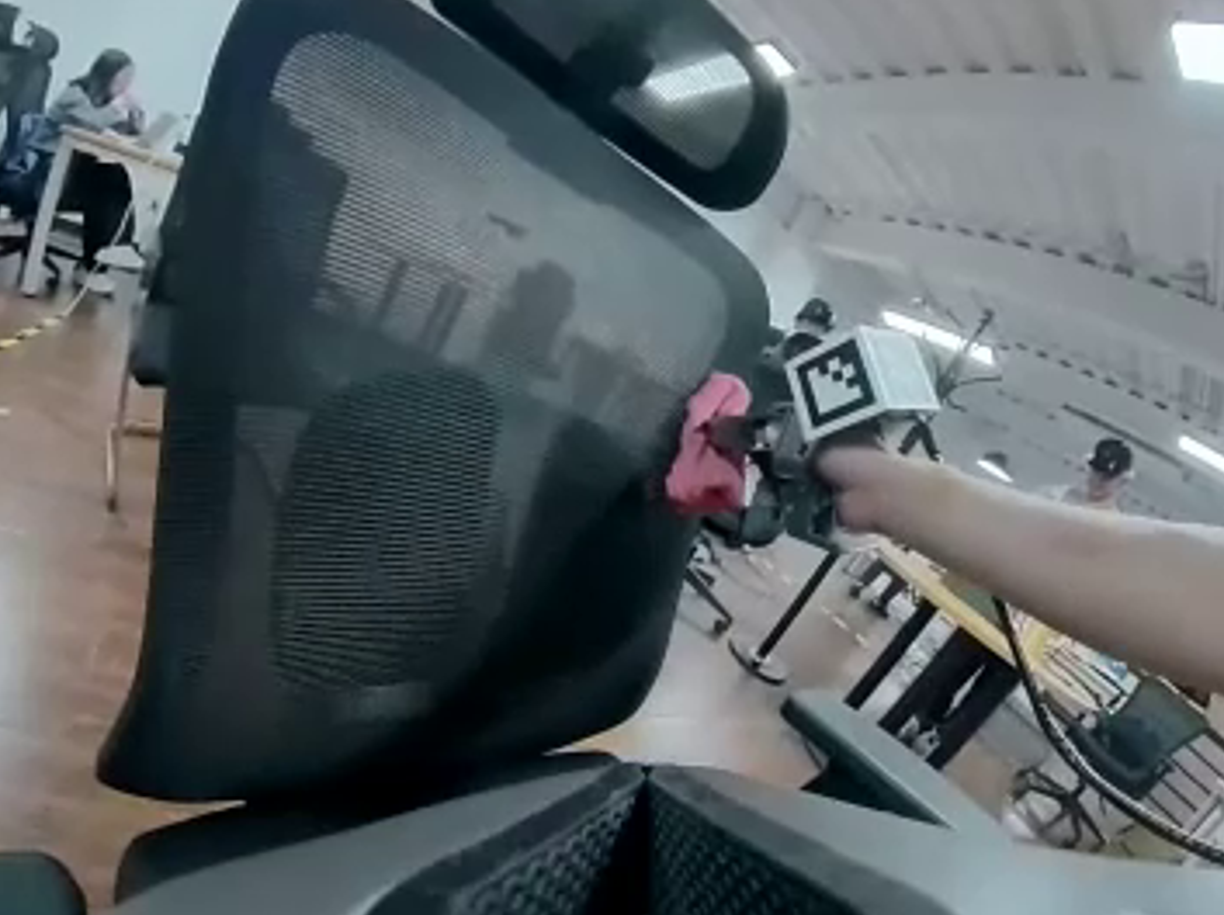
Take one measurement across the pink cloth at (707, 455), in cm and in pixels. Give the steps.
Real size: about 12.5 cm
Opposite edges: (705, 512), (711, 377)
Apparent size = sqrt((711 - 705)^2 + (512 - 377)^2) = 135 px
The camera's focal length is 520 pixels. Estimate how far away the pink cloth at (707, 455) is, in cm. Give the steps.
Depth = focal length * real size / apparent size = 520 * 12.5 / 135 = 48.1 cm
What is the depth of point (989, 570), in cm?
30.3
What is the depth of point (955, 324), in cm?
395.0
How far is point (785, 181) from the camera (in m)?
3.947
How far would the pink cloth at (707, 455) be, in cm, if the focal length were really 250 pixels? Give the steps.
Depth = focal length * real size / apparent size = 250 * 12.5 / 135 = 23.1 cm
